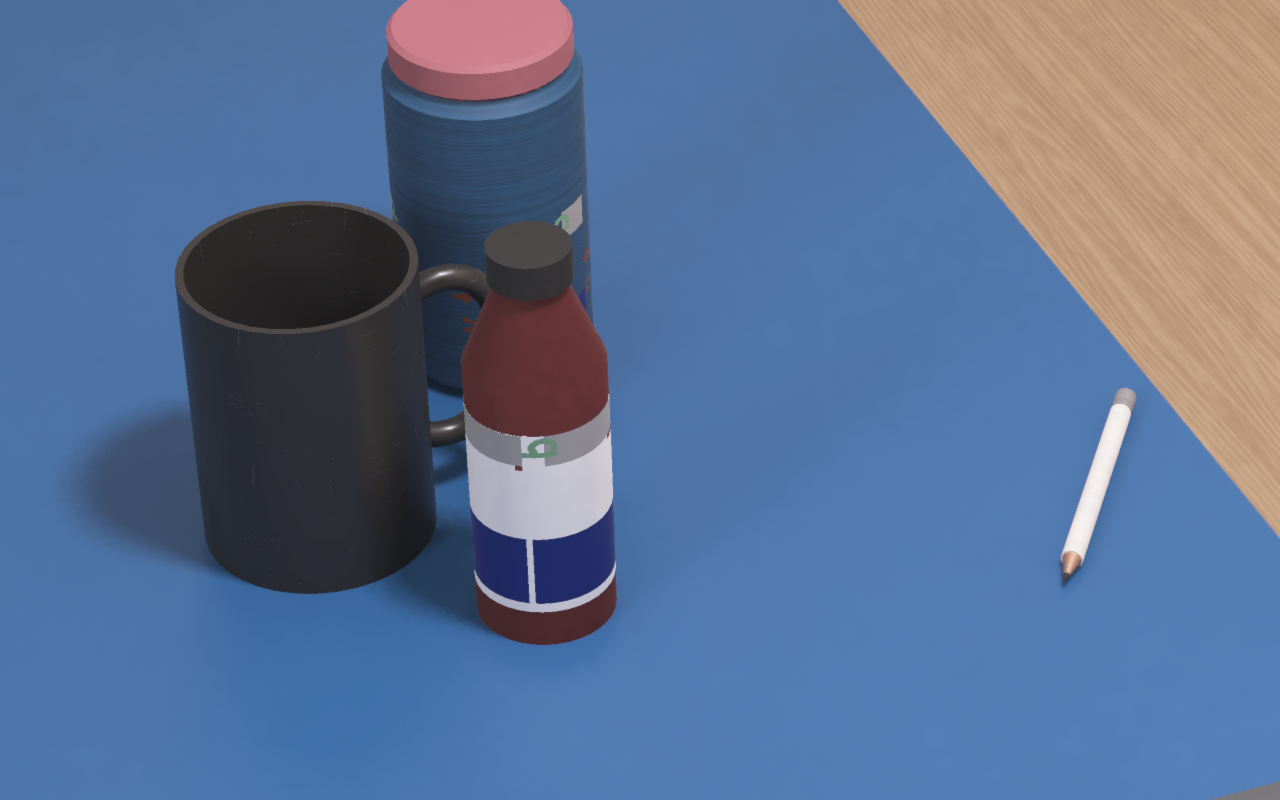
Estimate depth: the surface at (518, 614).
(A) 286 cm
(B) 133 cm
(B)
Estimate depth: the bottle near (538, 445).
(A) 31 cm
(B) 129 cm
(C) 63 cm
(B)
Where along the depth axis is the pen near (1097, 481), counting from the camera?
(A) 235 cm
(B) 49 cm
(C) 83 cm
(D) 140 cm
(D)
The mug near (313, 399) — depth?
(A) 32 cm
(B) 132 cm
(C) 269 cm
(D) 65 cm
(B)
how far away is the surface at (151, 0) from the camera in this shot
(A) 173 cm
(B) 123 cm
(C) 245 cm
(A)
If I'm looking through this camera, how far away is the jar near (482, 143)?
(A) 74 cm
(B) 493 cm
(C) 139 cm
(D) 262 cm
(C)
